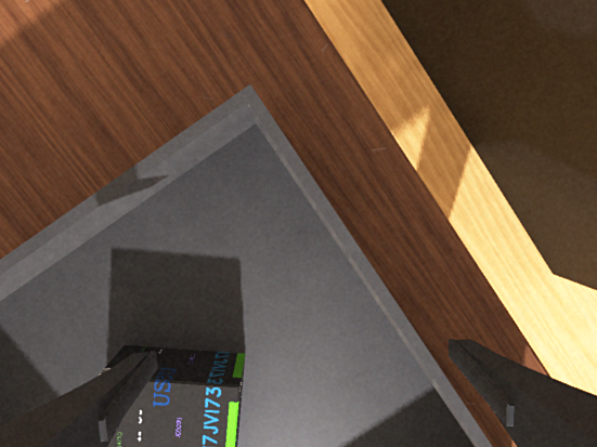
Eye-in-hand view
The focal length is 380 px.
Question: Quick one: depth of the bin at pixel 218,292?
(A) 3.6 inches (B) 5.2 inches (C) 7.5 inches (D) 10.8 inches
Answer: (C)

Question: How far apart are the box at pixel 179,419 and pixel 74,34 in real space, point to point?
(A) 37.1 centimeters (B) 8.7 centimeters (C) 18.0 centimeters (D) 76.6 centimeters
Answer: (C)

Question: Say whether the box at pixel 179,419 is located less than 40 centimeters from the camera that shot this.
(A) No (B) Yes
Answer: (B)

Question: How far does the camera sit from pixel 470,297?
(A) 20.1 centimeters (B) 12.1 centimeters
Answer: (A)

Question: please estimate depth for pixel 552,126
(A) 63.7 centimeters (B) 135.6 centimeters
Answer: (A)

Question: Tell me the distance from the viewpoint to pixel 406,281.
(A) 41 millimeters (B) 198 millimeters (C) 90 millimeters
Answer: (B)

